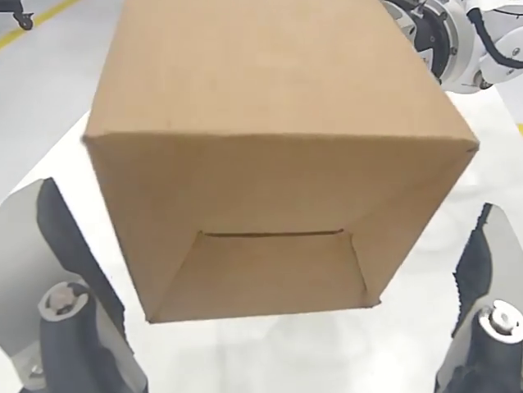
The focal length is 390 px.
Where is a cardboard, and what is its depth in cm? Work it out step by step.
Pixel: (274, 146)
Endpoints: (84, 139), (461, 172)
Size in pixels = √((461 - 84)² + (172 - 139)²) = 378 px
Physical size ≈ 8.1 cm
Distance = focal length · physical size / size in pixels = 390 · 8.1 / 378 = 8.4 cm
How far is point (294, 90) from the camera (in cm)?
8.6
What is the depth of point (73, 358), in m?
0.07
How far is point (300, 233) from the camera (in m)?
0.10
